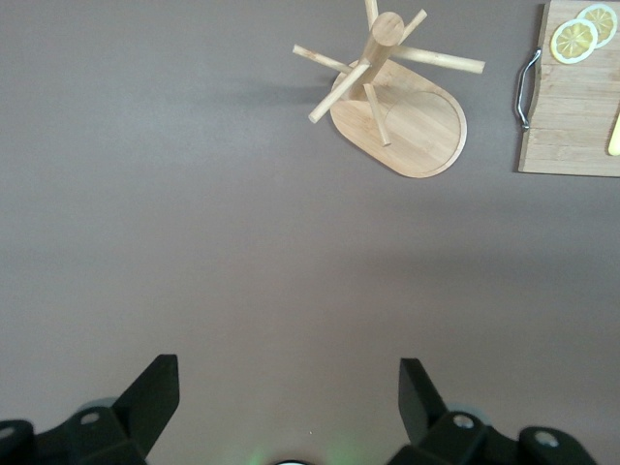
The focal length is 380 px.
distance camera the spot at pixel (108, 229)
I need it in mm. 614 mm
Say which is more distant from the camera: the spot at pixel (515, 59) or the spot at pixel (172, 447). the spot at pixel (172, 447)
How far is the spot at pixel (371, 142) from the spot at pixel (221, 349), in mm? 430 mm
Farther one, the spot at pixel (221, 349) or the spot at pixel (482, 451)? the spot at pixel (221, 349)
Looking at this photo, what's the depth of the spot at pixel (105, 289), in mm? 636 mm
